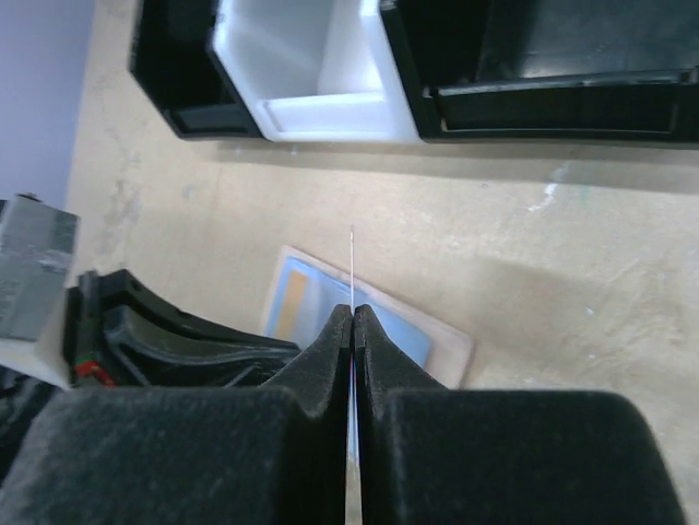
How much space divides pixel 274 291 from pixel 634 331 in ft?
0.753

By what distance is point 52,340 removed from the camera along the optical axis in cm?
18.2

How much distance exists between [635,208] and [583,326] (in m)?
0.055

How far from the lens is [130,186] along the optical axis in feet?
1.602

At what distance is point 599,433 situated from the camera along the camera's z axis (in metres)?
0.032

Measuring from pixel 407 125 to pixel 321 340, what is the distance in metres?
0.141

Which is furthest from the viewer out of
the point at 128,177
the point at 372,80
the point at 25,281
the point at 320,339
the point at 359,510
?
the point at 128,177

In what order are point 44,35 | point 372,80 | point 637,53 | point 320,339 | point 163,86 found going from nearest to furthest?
point 320,339, point 637,53, point 372,80, point 163,86, point 44,35

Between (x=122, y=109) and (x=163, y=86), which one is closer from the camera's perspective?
(x=163, y=86)

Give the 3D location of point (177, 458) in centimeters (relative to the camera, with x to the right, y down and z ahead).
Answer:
(-1.3, 1.4, 3.1)

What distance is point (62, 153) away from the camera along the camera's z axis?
632 mm

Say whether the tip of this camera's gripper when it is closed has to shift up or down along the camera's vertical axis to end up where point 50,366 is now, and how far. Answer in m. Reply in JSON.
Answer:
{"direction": "down", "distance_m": 0.025}

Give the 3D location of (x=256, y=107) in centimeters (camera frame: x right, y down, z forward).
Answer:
(-6.3, -10.1, 26.8)

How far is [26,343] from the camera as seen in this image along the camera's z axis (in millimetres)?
166

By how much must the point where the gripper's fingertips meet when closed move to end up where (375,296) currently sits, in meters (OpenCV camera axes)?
(0.012, 0.002, 0.115)

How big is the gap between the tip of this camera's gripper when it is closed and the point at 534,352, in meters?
0.104

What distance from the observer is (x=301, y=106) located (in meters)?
0.247

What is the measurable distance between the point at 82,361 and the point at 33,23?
0.625 m

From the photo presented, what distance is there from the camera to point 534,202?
207mm

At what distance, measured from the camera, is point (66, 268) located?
0.159 meters

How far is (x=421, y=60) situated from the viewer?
0.186 m

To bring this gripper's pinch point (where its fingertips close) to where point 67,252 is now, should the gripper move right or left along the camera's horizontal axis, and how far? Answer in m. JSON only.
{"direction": "left", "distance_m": 0.107}

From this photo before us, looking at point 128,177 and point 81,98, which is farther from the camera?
point 81,98

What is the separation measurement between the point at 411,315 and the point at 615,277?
10.5 centimetres

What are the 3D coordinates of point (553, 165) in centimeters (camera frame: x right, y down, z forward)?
(9.3, -4.9, 20.2)

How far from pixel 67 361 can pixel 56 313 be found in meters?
0.023

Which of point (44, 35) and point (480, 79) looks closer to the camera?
point (480, 79)
